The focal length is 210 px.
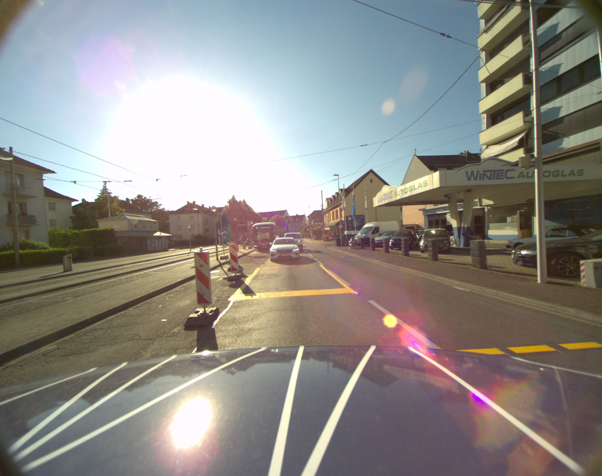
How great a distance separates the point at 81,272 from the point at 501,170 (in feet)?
80.1

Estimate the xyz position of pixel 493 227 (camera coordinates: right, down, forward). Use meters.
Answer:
(16.92, -1.13, 18.70)

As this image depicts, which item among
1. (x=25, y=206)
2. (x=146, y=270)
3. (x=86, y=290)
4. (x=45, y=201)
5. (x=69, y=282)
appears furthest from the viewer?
(x=45, y=201)

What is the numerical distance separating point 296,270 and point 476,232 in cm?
2435

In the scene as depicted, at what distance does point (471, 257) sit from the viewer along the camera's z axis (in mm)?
7353

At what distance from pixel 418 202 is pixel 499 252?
7.45m

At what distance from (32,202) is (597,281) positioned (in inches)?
1569

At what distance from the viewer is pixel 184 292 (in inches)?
273

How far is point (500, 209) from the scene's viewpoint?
18.7 metres

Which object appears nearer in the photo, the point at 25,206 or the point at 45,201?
the point at 25,206

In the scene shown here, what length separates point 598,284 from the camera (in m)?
4.54

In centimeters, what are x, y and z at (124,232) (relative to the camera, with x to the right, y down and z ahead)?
(-2722, -124, 3246)

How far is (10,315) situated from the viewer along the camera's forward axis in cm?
559

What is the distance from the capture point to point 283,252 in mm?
12758

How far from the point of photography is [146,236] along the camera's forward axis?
3382 centimetres

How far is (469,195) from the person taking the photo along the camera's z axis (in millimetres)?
13880

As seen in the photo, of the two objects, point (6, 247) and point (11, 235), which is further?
point (11, 235)

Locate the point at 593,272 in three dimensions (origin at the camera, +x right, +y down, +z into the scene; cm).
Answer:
(634, 69, 459)

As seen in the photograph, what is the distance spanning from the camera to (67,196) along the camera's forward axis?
3897 cm

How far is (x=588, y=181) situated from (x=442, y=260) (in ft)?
28.3

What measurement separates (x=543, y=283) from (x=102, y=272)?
804 inches

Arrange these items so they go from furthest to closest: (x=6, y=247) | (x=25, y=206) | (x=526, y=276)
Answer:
(x=25, y=206) → (x=6, y=247) → (x=526, y=276)

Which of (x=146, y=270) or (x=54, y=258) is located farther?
(x=54, y=258)
